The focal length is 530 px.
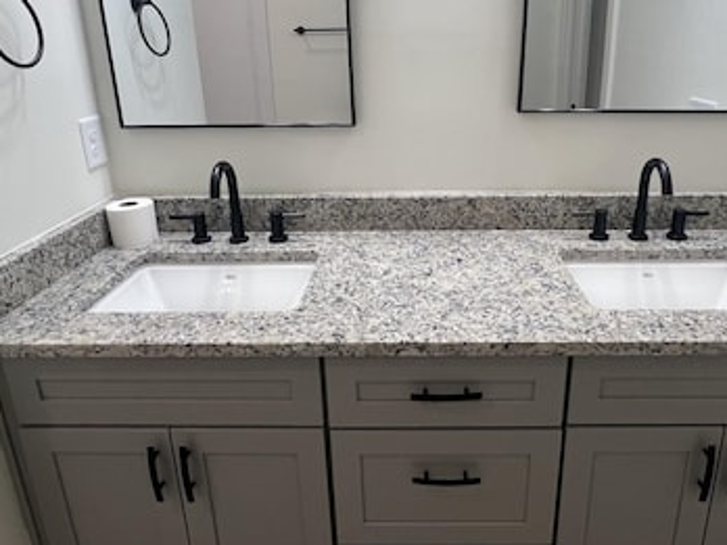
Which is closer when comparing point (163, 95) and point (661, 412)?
point (661, 412)

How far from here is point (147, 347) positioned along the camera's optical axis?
103 centimetres

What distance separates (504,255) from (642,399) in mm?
448

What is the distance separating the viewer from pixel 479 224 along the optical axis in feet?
4.80

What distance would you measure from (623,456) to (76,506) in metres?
1.14

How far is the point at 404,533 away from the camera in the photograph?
120 cm

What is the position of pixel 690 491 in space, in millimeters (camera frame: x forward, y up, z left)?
(1090, -439, -672)

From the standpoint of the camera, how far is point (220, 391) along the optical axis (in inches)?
43.3

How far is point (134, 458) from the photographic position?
119 centimetres

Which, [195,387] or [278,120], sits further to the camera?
[278,120]

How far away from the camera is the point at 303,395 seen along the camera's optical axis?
3.57ft

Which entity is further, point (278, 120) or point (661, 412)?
point (278, 120)

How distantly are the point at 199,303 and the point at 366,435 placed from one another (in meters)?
0.59

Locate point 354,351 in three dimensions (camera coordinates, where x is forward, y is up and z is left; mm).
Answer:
(1000, -136, 10)

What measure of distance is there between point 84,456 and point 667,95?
62.8 inches

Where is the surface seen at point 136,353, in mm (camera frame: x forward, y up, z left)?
(1035, -136, 401)

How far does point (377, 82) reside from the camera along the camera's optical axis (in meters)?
1.35

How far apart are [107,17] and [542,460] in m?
1.46

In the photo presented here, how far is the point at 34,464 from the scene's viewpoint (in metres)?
1.22

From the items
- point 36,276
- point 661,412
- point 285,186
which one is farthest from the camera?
point 285,186

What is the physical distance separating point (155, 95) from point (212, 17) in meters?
0.26

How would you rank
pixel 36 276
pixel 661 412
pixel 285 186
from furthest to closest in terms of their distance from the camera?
pixel 285 186 → pixel 36 276 → pixel 661 412

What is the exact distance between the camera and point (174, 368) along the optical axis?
42.6 inches
